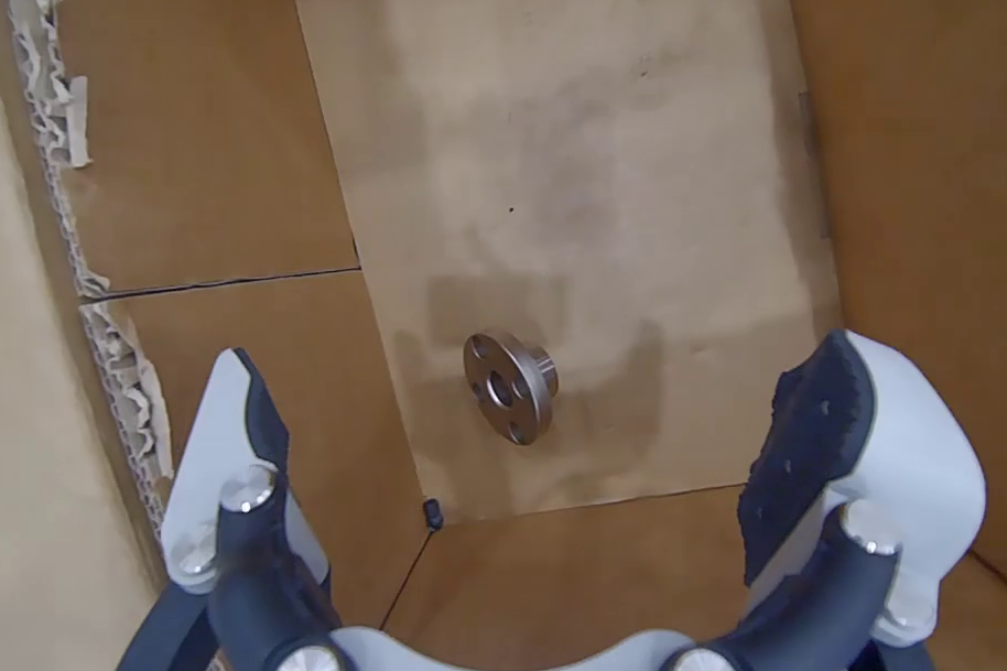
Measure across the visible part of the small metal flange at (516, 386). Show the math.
True size ≈ 5.0 cm
Endpoints: (491, 333), (540, 436)
Size in pixels = √((540 - 491)² + (436 - 333)²) = 114 px
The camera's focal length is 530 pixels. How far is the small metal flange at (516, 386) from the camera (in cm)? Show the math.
Distance from the camera = focal length · true size / size in pixels = 530 · 5.0 / 114 = 23.2 cm
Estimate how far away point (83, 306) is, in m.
0.116
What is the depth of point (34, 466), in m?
0.120
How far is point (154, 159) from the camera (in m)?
0.142
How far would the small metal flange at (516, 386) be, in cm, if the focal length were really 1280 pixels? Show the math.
Distance from the camera = focal length · true size / size in pixels = 1280 · 5.0 / 114 = 56.1 cm
